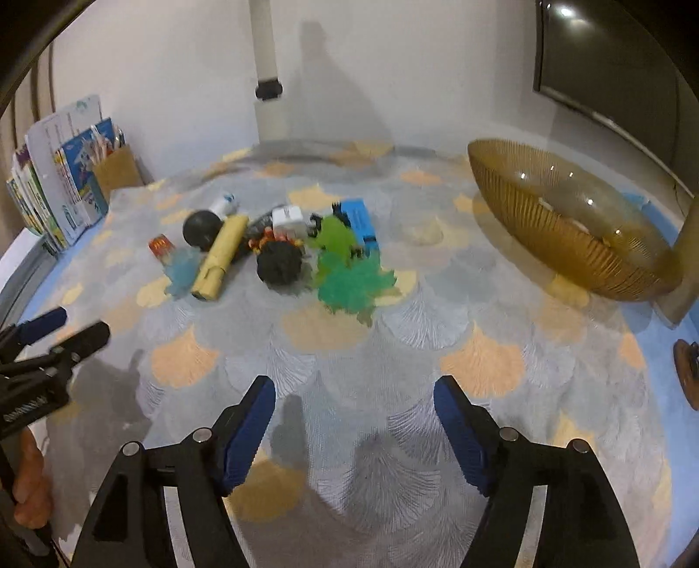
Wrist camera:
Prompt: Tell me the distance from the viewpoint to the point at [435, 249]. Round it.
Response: 21 centimeters.

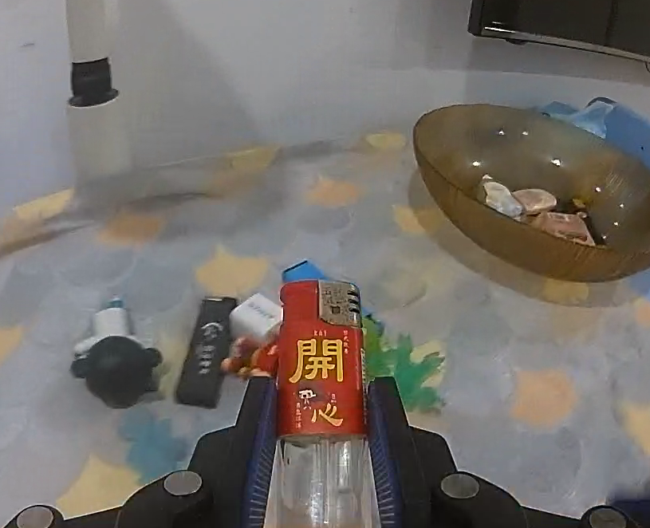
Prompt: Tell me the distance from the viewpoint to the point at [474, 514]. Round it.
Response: 7 centimeters.

